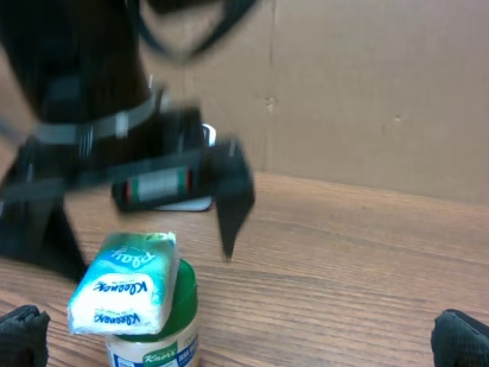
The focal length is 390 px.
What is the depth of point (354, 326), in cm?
34.4
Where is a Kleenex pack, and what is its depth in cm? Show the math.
Location: (119, 305)
Edge pixels: (80, 283), (175, 283)
Size in the image = 175 - 80 = 95 px
Physical size: about 5.4 cm
Depth = focal length * physical size / size in the image = 390 * 5.4 / 95 = 22.2 cm
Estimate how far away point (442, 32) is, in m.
0.505
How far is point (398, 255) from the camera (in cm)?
44.8
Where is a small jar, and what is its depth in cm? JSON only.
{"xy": [153, 359], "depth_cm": 25.0}
